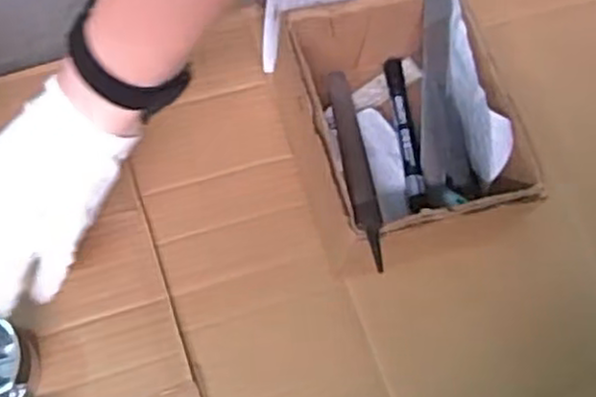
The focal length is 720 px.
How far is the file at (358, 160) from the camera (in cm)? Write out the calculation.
Edges: (332, 72), (381, 273)
Physical size parallel to the image plane ≈ 16.0 cm
Apparent size = √((381 − 332)² + (273 − 72)²) = 207 px
Distance = focal length × physical size / apparent size = 720 × 16.0 / 207 = 55.7 cm
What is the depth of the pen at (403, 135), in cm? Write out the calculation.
Edges: (392, 58), (419, 211)
Physical size parallel to the image plane ≈ 13.1 cm
Apparent size = √((419 − 392)² + (211 − 58)²) = 155 px
Distance = focal length × physical size / apparent size = 720 × 13.1 / 155 = 60.9 cm
